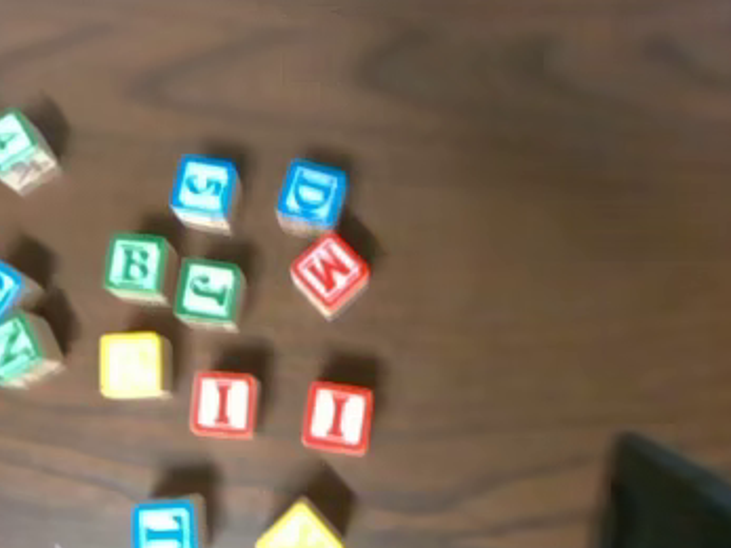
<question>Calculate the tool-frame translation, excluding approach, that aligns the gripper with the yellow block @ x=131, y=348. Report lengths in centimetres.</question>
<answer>7.1 cm left; 11.6 cm down</answer>
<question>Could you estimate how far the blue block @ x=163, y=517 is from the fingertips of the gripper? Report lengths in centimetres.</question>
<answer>about 25.7 cm</answer>
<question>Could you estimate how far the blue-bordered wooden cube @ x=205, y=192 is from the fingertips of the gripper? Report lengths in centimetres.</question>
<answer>about 28.2 cm</answer>
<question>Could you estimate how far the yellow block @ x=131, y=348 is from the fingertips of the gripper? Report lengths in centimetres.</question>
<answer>about 26.5 cm</answer>
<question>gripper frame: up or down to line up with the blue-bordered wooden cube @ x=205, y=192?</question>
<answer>down</answer>
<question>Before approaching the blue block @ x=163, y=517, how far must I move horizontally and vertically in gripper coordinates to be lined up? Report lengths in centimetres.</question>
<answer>5.2 cm left; 17.9 cm down</answer>
